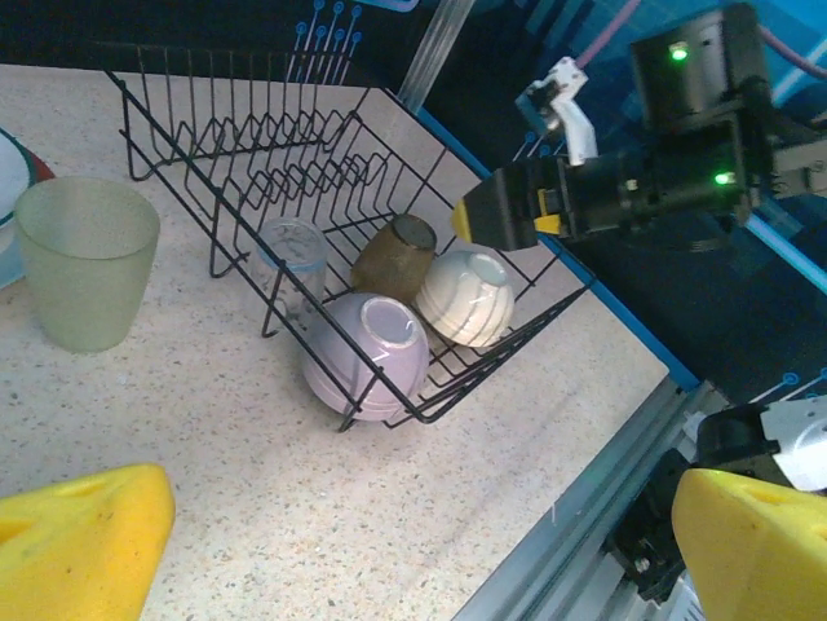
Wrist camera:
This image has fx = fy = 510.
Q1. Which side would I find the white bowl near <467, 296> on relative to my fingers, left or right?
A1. My answer: right.

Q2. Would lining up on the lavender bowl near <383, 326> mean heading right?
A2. No.

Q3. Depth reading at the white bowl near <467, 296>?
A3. Close to 0.511 meters.

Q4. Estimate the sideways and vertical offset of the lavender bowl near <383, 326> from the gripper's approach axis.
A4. Shift 0.031 meters left and 0.124 meters down.

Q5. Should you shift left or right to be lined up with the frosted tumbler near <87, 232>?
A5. From what I can see, left.

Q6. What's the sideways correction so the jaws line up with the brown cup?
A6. Best guess: 0.029 meters left.

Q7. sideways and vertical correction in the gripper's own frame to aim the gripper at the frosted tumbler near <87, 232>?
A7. It's 0.224 meters left and 0.033 meters down.

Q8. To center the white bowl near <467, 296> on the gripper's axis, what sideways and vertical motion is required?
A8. Go 0.046 meters right and 0.148 meters down.

